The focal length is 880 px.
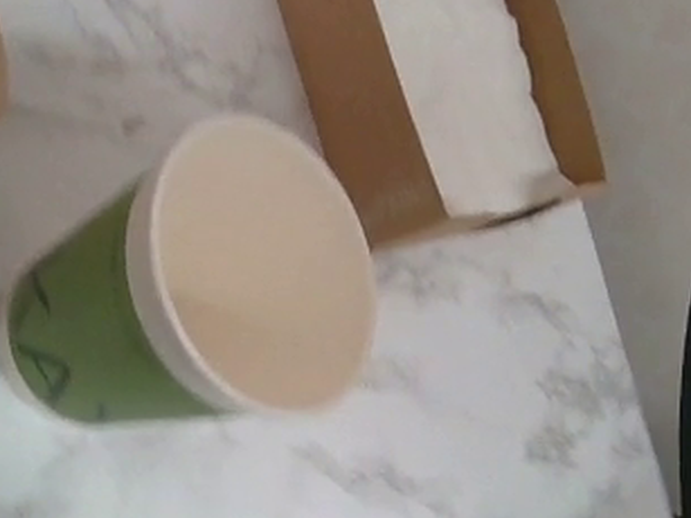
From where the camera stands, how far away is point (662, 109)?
2.366 feet

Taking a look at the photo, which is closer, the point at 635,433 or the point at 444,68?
the point at 444,68

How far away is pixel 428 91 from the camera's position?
50.7cm

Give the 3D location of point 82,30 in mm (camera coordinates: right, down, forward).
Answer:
(-109, -94, 364)

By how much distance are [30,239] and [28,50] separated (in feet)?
0.255

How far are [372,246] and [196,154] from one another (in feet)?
0.742

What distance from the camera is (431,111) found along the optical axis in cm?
50.3

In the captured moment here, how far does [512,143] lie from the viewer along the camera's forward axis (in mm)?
568

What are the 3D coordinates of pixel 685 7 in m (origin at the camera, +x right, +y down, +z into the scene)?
(0.254, -0.188, 0.707)

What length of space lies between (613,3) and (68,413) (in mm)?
601

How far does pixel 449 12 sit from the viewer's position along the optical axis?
548 mm

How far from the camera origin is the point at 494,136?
1.808 ft

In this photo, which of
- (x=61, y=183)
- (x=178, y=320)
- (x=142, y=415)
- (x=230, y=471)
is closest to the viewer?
(x=178, y=320)

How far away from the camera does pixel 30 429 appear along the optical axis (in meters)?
0.295

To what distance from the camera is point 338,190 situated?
28.2 centimetres

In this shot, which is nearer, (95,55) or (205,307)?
(205,307)

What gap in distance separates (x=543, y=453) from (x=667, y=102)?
0.318 metres

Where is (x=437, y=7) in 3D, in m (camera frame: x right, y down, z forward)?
(0.053, -0.146, 0.539)

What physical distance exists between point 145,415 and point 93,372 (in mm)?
23

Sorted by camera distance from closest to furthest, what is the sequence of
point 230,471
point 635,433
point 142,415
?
point 142,415 < point 230,471 < point 635,433

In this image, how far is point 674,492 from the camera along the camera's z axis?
27.65 inches

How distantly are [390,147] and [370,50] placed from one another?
4.7 centimetres

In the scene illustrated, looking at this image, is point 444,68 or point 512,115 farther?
point 512,115
